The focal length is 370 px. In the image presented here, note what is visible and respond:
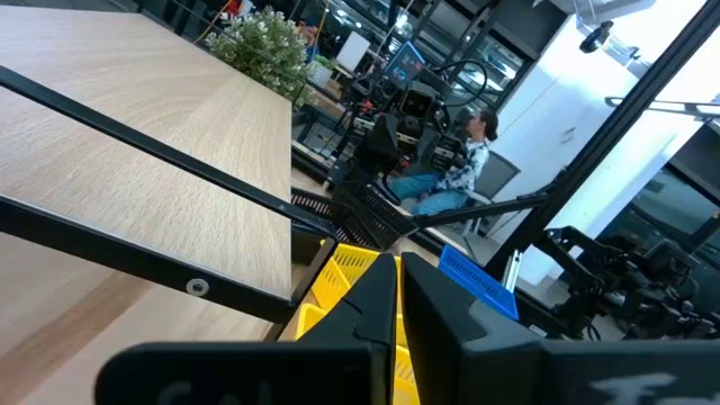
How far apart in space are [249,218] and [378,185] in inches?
25.47

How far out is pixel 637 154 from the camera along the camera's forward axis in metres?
4.082

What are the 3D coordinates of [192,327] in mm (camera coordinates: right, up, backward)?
(-135, -96, -286)

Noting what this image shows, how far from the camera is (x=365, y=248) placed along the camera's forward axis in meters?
0.639

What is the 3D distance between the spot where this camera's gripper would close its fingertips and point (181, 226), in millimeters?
88

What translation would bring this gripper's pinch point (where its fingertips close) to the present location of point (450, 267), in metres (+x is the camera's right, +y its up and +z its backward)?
(0.145, -0.090, -0.540)

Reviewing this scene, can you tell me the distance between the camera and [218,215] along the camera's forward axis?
0.163 meters

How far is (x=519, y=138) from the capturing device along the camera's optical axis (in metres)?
4.881

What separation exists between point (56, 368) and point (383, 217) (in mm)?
616

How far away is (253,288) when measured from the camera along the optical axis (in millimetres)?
135

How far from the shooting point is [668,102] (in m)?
3.566

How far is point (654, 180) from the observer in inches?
162.02

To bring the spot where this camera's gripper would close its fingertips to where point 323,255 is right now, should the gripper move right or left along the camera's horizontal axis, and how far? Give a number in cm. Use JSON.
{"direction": "left", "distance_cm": 2.5}

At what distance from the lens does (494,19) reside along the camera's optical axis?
4656mm

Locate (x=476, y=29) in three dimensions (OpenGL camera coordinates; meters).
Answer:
(1.465, 2.287, -4.693)

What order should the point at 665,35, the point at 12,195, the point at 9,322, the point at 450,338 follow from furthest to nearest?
the point at 665,35, the point at 9,322, the point at 12,195, the point at 450,338

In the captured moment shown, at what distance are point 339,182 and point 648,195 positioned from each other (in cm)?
475.8

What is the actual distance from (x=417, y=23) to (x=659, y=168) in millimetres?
3388

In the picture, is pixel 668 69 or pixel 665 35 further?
pixel 665 35

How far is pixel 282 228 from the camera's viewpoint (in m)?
0.184

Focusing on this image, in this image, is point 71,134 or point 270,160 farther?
point 270,160

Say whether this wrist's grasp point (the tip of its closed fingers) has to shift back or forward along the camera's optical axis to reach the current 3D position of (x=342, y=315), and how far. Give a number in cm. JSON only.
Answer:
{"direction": "back", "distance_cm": 4.2}

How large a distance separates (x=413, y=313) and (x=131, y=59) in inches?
11.60

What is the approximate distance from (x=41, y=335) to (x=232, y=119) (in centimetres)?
18.6

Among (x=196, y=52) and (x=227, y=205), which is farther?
(x=196, y=52)

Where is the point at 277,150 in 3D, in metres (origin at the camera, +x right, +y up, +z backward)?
(-0.068, 0.044, -0.286)

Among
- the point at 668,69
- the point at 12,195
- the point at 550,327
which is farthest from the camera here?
the point at 550,327
